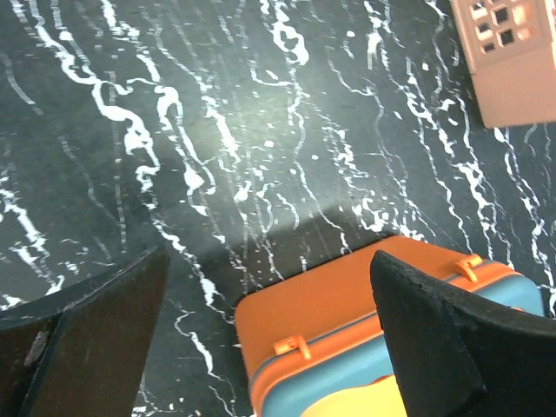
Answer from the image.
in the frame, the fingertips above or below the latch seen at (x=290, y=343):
above
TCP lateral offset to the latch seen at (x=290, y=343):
right by 0.014 m
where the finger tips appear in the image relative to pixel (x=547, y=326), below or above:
above
